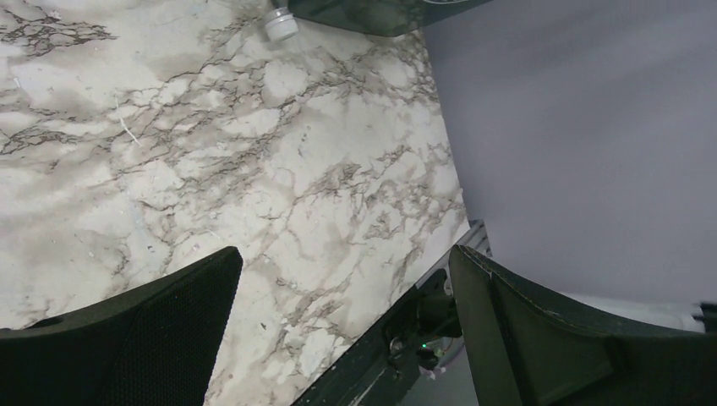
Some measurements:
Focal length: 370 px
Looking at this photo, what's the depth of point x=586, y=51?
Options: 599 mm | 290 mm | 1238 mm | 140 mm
599 mm
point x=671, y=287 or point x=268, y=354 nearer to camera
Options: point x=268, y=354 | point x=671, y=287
point x=268, y=354
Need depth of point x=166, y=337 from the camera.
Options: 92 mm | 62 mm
92 mm
